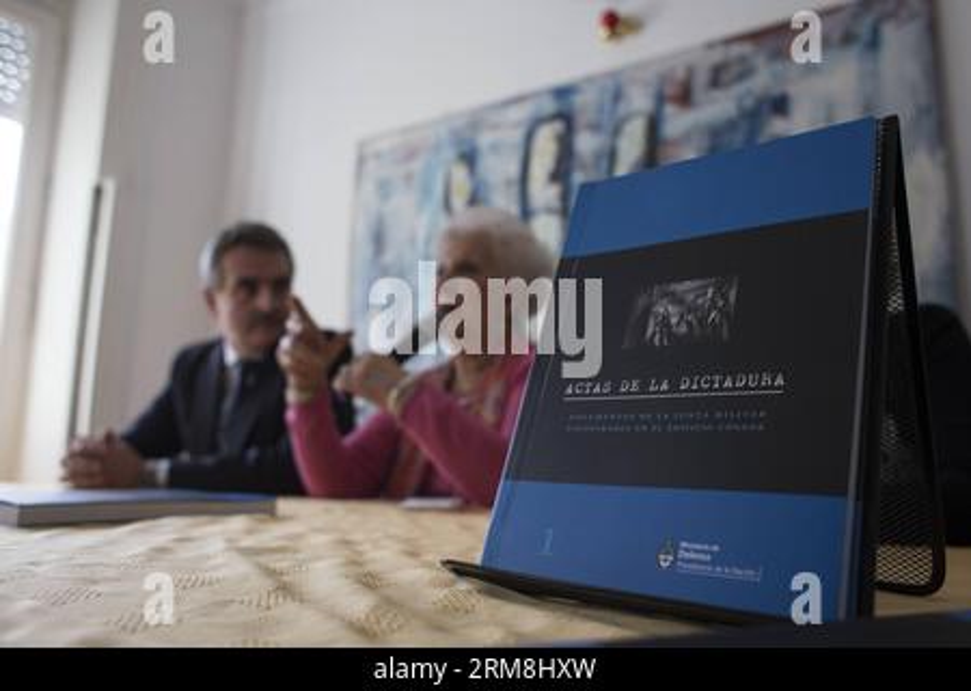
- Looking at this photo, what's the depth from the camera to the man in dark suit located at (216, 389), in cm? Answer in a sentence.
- The z-distance from the camera to the man in dark suit located at (216, 389) is 275.4 cm.
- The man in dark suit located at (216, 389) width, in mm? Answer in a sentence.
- The man in dark suit located at (216, 389) measures 465 mm across.
